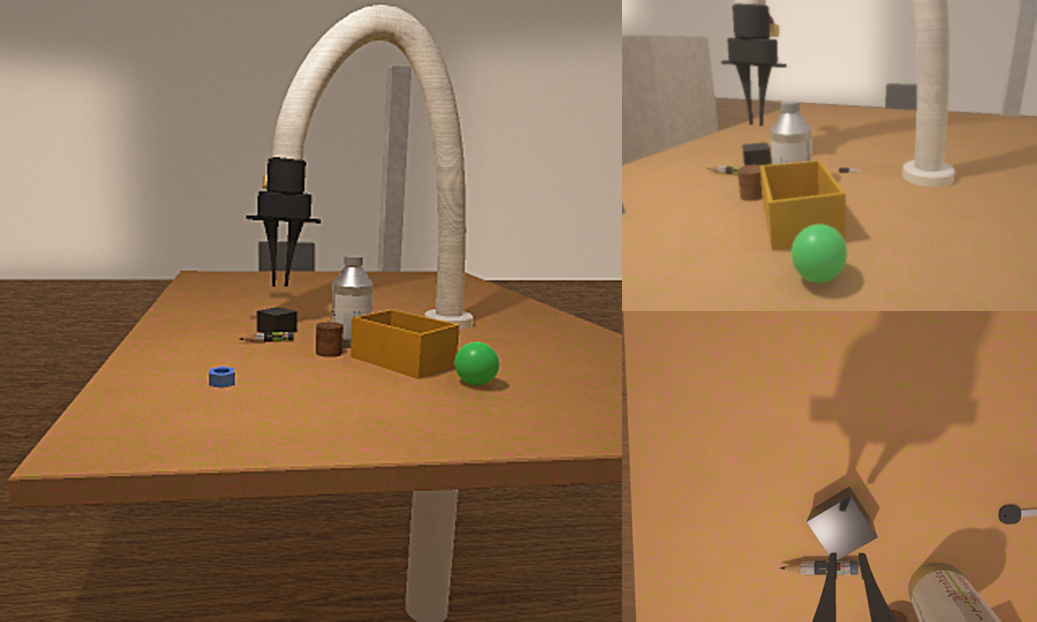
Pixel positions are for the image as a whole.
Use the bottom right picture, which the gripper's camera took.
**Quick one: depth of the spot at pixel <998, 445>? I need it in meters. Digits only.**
0.233

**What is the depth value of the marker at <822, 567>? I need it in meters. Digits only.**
0.252

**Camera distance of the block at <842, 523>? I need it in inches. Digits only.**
8.6

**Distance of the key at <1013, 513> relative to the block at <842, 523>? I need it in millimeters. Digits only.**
185

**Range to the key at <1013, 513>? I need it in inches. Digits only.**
9.4

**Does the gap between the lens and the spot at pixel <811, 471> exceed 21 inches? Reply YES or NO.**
NO

